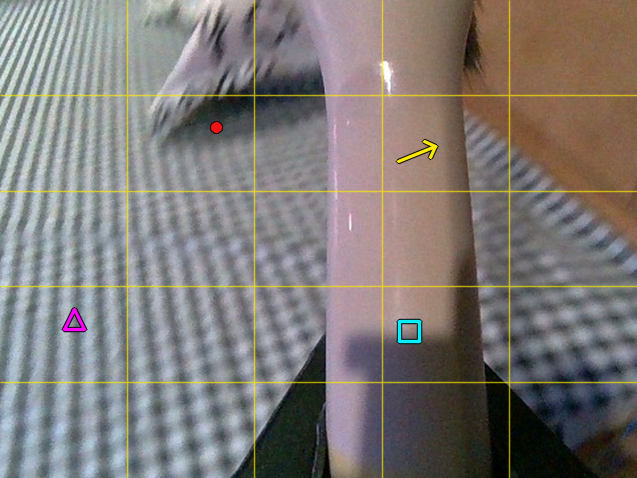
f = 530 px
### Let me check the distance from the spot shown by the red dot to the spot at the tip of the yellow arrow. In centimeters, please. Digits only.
70.9

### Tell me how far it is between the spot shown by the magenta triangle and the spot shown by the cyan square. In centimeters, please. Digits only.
49.8

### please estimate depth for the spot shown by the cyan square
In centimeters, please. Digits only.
7.4

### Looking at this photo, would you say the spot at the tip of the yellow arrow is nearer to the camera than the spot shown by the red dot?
yep

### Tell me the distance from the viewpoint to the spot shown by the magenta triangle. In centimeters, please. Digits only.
50.5

